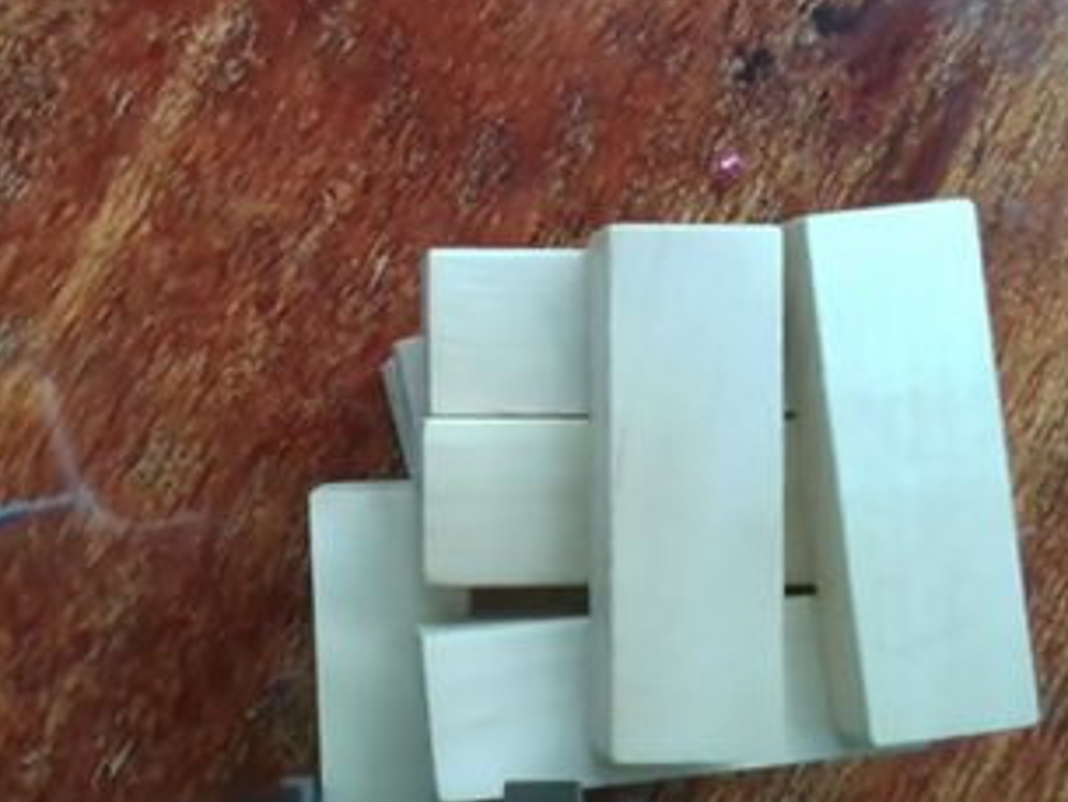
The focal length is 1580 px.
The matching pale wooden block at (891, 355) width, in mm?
29 mm.
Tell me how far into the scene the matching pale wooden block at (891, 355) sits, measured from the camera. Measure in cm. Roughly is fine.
22 cm.
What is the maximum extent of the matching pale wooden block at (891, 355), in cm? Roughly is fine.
7 cm.
